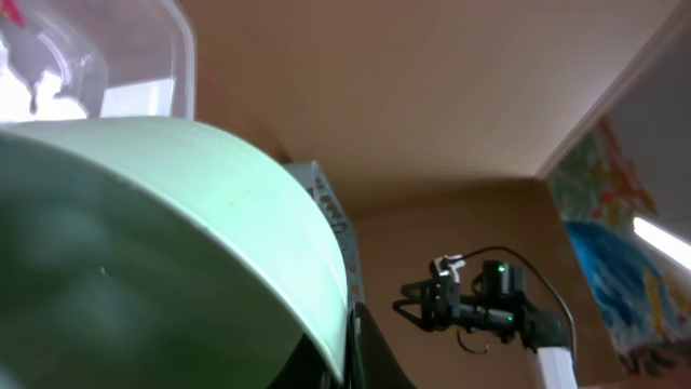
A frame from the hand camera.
point (x=520, y=112) vs point (x=268, y=263) farther:
point (x=520, y=112)
camera-to-point (x=381, y=42) distance (cm):
55.2
viewer distance to point (x=412, y=318) (cm):
67.1
deeper object, point (x=545, y=165) vs point (x=306, y=85):
point (x=545, y=165)
